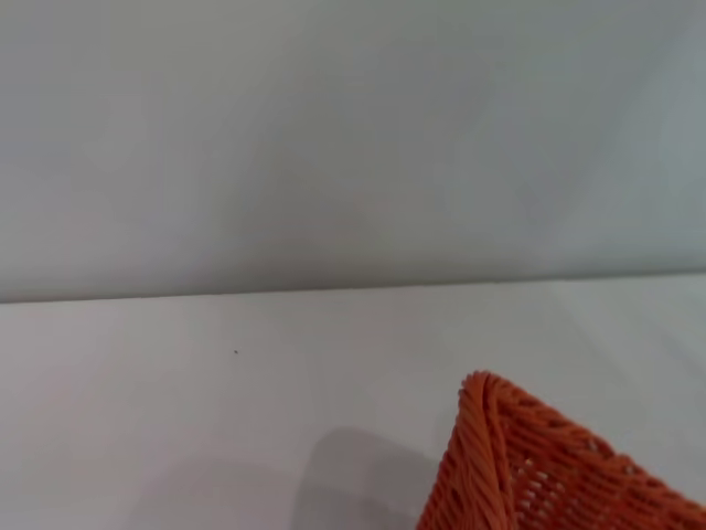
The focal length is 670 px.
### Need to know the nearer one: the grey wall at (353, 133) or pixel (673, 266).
That's the grey wall at (353, 133).

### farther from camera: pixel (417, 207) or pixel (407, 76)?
Pixel (417, 207), it's more distant.

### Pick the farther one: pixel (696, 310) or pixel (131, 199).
That would be pixel (696, 310).

